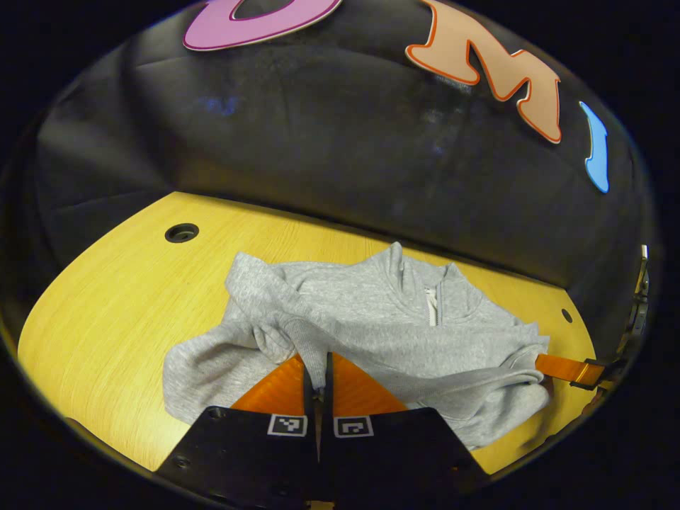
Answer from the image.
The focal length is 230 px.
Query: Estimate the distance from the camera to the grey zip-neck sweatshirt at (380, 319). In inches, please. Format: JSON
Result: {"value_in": 8.7}
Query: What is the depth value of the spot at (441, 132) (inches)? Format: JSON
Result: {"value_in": 9.6}
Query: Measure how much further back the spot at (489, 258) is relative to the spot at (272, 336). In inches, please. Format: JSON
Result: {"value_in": 8.4}
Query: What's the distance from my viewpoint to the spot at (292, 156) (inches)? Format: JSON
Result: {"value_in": 11.2}
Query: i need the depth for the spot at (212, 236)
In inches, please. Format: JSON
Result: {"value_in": 10.9}
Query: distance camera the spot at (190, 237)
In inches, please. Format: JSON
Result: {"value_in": 10.3}
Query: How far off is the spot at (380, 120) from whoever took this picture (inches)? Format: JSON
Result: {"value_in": 9.6}
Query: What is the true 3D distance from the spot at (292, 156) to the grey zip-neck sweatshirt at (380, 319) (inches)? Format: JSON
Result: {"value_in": 10.3}
